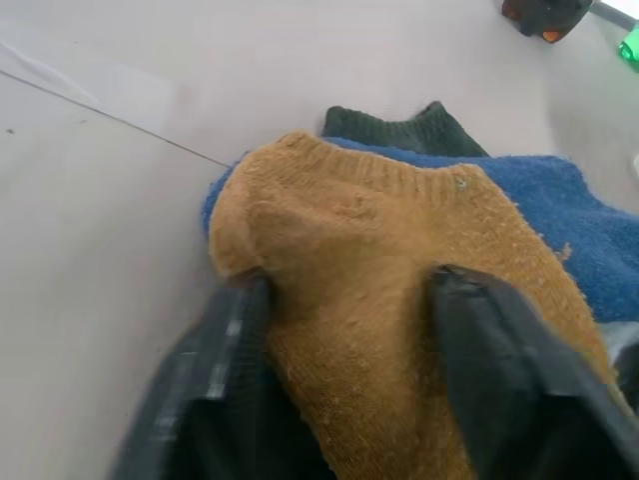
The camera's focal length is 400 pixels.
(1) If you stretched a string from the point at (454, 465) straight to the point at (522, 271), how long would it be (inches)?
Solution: The distance is about 2.0 in.
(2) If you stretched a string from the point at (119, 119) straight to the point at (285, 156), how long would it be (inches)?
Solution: The distance is about 3.2 in.
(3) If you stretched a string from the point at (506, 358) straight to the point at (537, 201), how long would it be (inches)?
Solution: The distance is about 3.4 in.
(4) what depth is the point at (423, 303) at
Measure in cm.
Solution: The point at (423, 303) sits about 9.4 cm away.
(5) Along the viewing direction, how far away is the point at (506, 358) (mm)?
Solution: The point at (506, 358) sits about 63 mm away.
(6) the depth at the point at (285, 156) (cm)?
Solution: The camera is 10.9 cm from the point at (285, 156).
